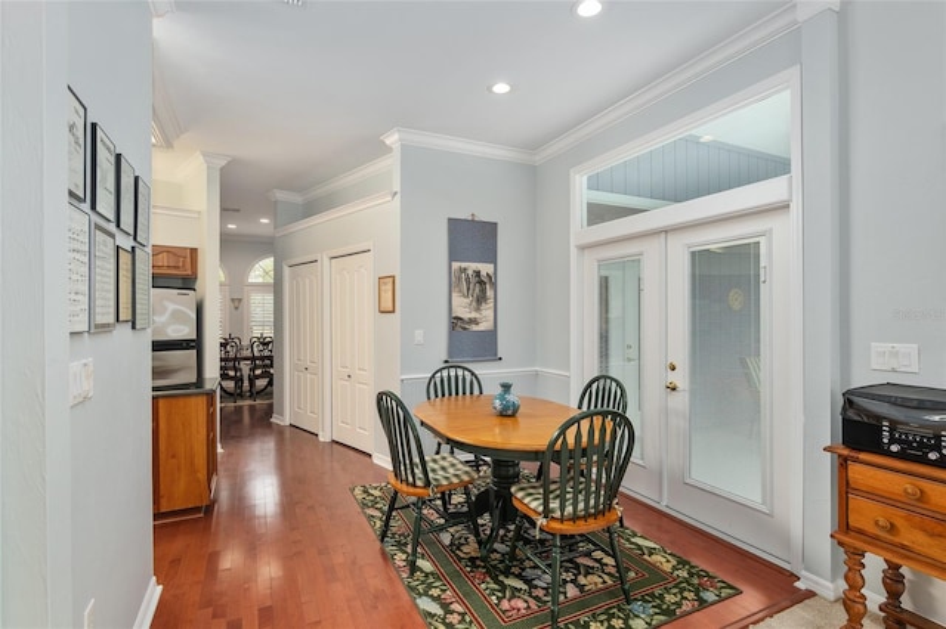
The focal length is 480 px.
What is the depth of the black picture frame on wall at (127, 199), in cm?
181.0
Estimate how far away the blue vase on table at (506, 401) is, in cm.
299.6
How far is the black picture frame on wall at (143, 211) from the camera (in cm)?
208.4
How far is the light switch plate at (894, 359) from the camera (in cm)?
214.4
